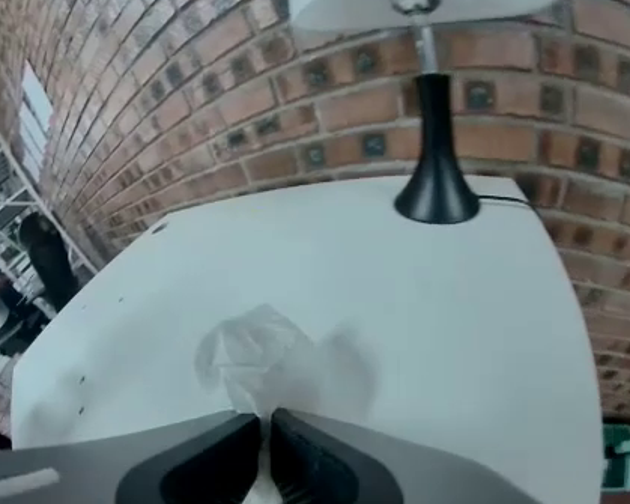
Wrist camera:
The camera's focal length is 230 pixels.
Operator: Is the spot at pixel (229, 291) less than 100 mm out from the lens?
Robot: no
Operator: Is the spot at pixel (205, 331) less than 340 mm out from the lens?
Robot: yes
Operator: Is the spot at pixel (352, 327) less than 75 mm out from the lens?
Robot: no
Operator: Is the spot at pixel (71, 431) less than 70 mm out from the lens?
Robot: no
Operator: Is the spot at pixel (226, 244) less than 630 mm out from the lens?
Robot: yes
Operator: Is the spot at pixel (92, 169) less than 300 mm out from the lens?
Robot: no
